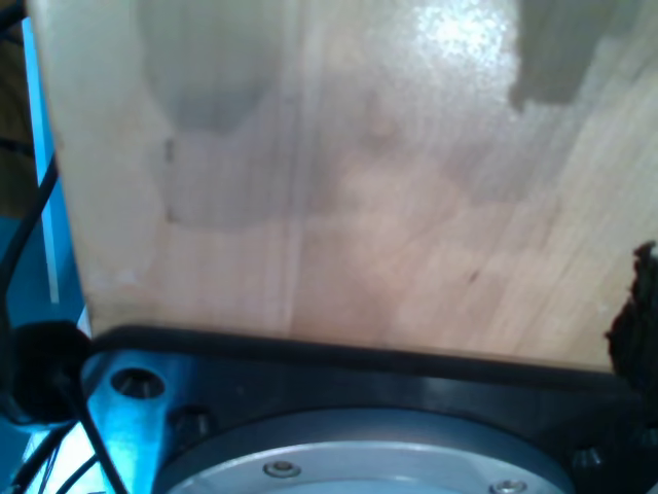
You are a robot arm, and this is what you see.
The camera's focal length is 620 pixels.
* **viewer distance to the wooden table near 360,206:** 11 centimetres.
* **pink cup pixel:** Not visible.
